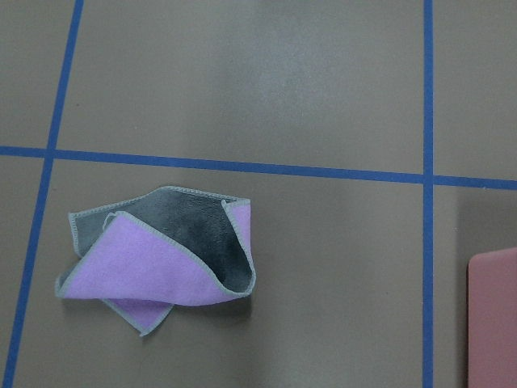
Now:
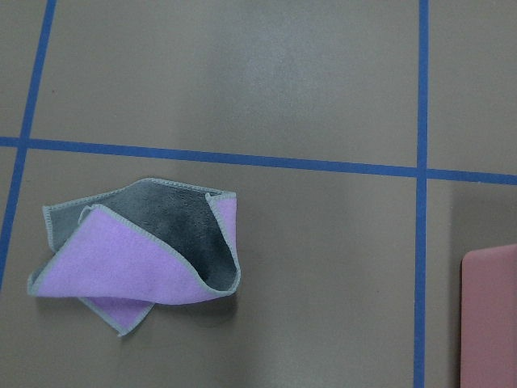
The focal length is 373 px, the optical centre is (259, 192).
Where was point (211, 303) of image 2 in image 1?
[228, 304]
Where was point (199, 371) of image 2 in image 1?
[216, 369]
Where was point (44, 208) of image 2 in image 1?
[70, 215]
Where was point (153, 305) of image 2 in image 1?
[173, 306]
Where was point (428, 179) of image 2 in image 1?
[435, 186]
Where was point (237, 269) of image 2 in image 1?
[252, 272]
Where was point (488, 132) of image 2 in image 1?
[492, 140]
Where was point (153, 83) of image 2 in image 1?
[171, 96]
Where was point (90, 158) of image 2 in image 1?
[113, 168]
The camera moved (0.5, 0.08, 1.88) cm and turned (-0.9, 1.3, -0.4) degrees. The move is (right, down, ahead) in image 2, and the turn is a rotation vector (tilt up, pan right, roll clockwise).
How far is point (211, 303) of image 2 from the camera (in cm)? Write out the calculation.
Match in image 1: (228, 304)
Lens distortion: small
With the camera's turn undone = (228, 304) rotated by (0.9, -1.3, 0.4) degrees = (219, 298)
Parallax in x = 219 - 211 = 8 px, too small to triangulate
Depth ≈ 35.3 cm
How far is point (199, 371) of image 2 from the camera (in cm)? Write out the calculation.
Match in image 1: (216, 369)
Lens distortion: small
With the camera's turn undone = (216, 369) rotated by (0.9, -1.3, 0.4) degrees = (207, 362)
Parallax in y = 362 - 371 = -9 px, too small to triangulate
Depth ≈ 34.4 cm
